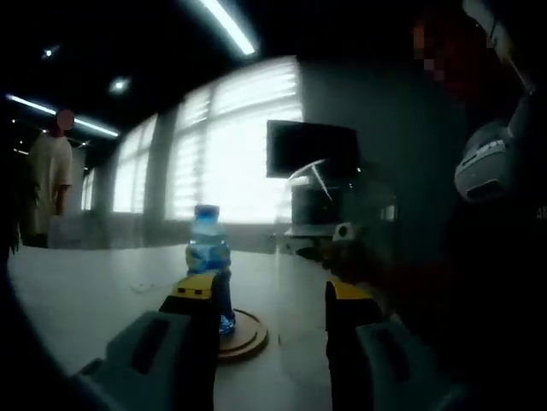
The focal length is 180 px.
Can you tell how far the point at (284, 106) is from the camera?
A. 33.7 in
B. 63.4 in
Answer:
B
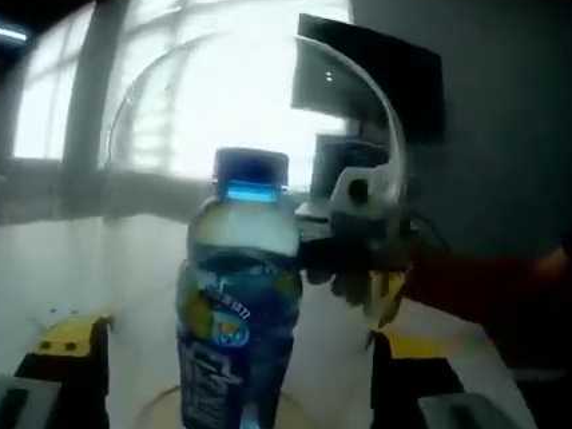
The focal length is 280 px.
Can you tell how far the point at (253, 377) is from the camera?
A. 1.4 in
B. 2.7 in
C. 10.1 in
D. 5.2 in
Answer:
D
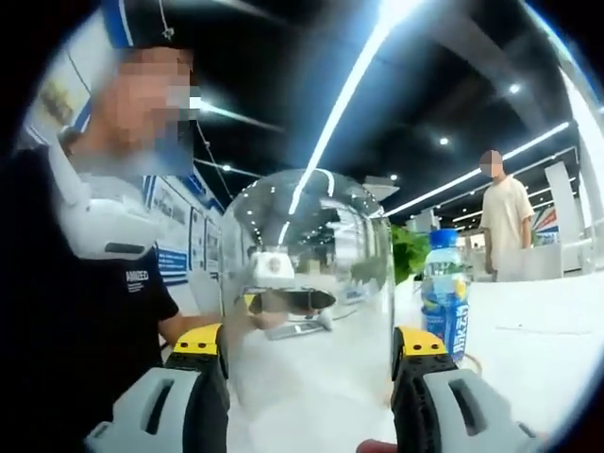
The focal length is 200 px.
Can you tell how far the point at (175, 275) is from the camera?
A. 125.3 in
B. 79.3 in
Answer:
B
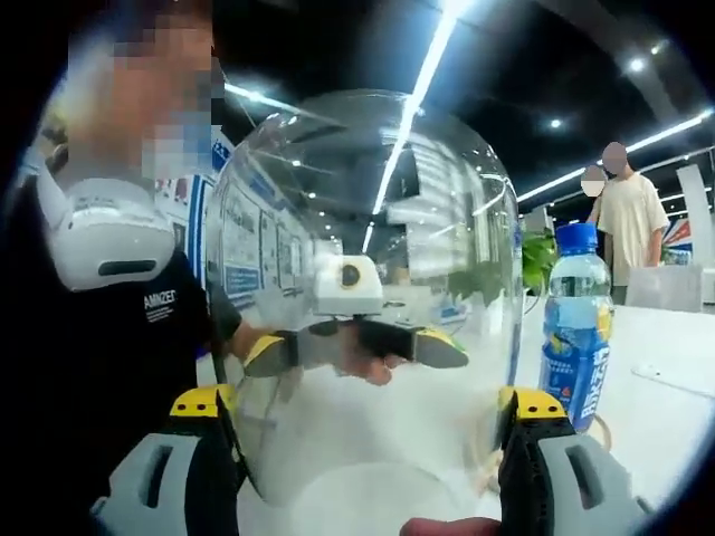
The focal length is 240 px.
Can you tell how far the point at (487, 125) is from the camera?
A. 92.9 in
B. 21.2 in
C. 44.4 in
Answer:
A
